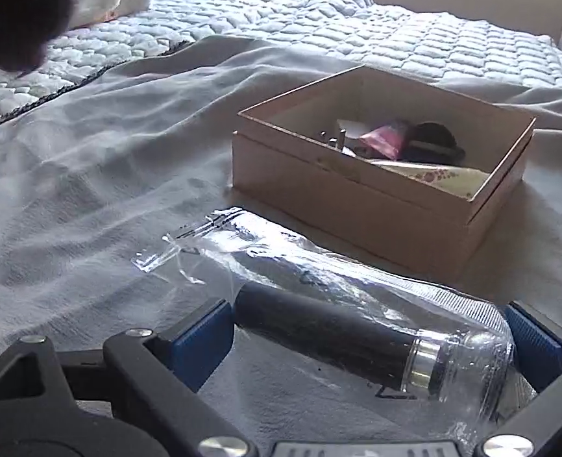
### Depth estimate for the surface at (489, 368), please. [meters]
0.108 meters

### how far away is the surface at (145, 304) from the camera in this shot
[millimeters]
289 millimeters

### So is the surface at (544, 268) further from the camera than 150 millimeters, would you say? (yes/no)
yes

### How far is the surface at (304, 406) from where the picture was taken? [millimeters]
230 millimeters

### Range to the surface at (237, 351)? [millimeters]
256 millimeters

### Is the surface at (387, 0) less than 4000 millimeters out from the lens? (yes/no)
yes

